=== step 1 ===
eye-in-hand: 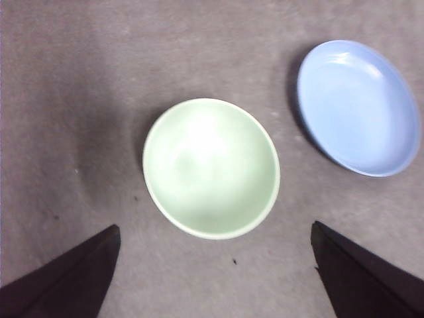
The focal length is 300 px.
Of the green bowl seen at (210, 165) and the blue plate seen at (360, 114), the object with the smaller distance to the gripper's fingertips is the green bowl.
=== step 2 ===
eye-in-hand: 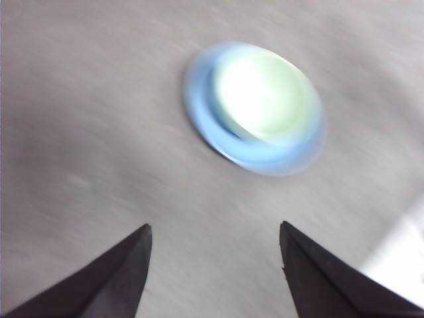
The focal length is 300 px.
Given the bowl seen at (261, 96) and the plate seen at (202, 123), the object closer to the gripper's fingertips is the plate.
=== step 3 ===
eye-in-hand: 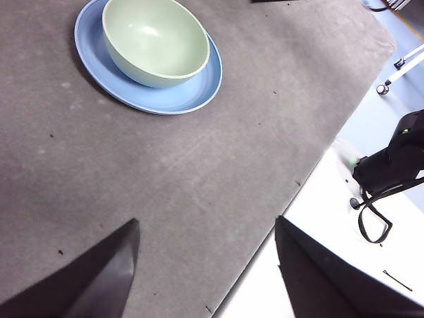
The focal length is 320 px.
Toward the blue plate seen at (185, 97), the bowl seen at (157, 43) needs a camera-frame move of 4.2 cm to the right, 8.2 cm down and 1.9 cm back.
